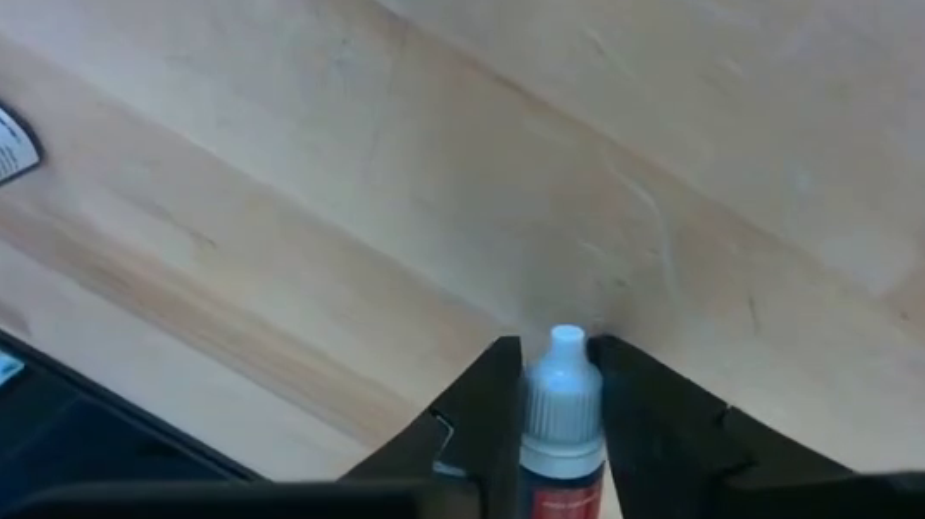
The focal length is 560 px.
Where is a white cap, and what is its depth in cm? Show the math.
Position in the image: (565, 378)
Endpoints: (563, 325), (563, 445)
Size in the image = 445 - 325 = 120 px
True size ~ 2.0 cm
Depth = focal length * true size / size in the image = 560 * 2.0 / 120 = 9.3 cm
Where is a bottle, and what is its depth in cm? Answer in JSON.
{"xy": [561, 438], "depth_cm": 9.2}
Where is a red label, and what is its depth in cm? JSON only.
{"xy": [565, 507], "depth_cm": 9.5}
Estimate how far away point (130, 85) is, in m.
0.091
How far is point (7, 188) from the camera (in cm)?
12.1
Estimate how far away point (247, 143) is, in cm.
9.2
